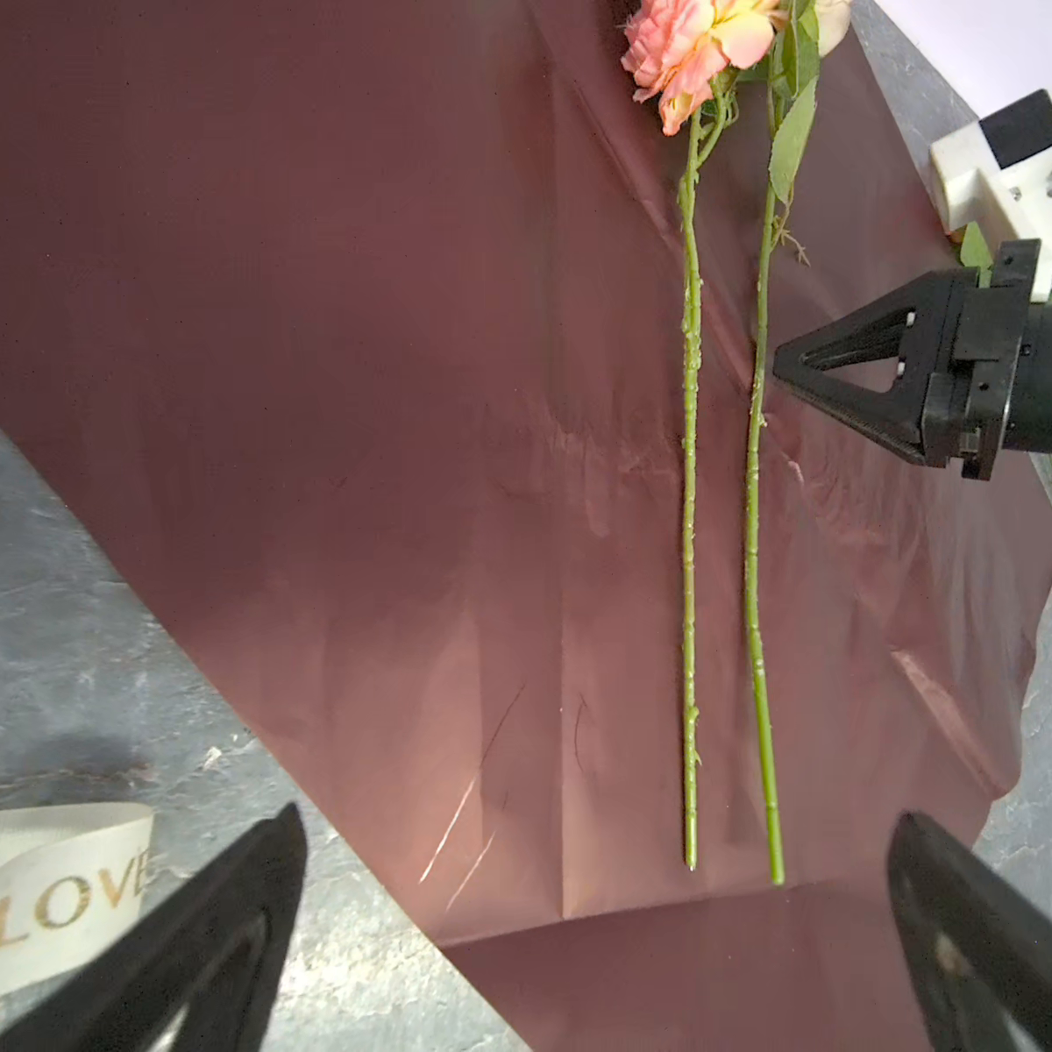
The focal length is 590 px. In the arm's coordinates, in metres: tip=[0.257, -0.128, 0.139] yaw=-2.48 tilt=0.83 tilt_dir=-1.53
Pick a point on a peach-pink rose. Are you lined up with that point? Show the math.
Peach-pink rose: at (689, 38)
Going straight down, the gripper lands at: (368, 740)
Gap right in the picture ≈ 0.106 m
Gap up in the picture ≈ 0.273 m
Picture right, in the arm's axes = (cos(yaw), sin(yaw)) = (cos(-2.48), sin(-2.48)) = (-0.789, -0.614)
Picture up, in the arm's axes = (-sin(yaw), cos(yaw)) = (0.614, -0.789)
Move = gap right × picture right + gap up × picture up = 0.106 × (-0.789, -0.614) + 0.273 × (0.614, -0.789) = (0.084, -0.280) m
New position = tip + move = (0.257, -0.128) + (0.084, -0.280) = (0.341, -0.408) m
Distance to move = √(0.084² + (-0.280)²) = 0.292 m
Lined up (within 0.02 m)? 0.292 ≥ 0.02, so no
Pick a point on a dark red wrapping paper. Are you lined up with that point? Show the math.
Dark red wrapping paper: at (280, 253)
Going straight down, the gripper lands at: (368, 740)
Gap right in the picture ≈ -0.040 m
Gap up in the picture ≈ 0.153 m
Picture right, in the arm's axes = (cos(yaw), sin(yaw)) = (cos(-2.48), sin(-2.48)) = (-0.789, -0.614)
Picture up, in the arm's axes = (-sin(yaw), cos(yaw)) = (0.614, -0.789)
Move = gap right × picture right + gap up × picture up = -0.040 × (-0.789, -0.614) + 0.153 × (0.614, -0.789) = (0.126, -0.096) m
New position = tip + move = (0.257, -0.128) + (0.126, -0.096) = (0.383, -0.224) m
Distance to move = √(0.126² + (-0.096)²) = 0.158 m
Lined up (within 0.02 m)? 0.158 ≥ 0.02, so no
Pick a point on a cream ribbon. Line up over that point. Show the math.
Cream ribbon: at (23, 885)
Going straight down, the gripper lands at: (368, 740)
Gap right in the picture ≈ -0.080 m
Gap up in the picture ≈ -0.018 m
Picture right, in the arm's axes = (cos(yaw), sin(yaw)) = (cos(-2.48), sin(-2.48)) = (-0.789, -0.614)
Picture up, in the arm's axes = (-sin(yaw), cos(yaw)) = (0.614, -0.789)
Move = gap right × picture right + gap up × picture up = -0.080 × (-0.789, -0.614) + (-0.018) × (0.614, -0.789) = (0.052, 0.063) m
New position = tip + move = (0.257, -0.128) + (0.052, 0.063) = (0.309, -0.065) m
Distance to move = √(0.052² + 0.063²) = 0.082 m
Lined up before the move (within 0.02 m)? 0.082 ≥ 0.02, so no
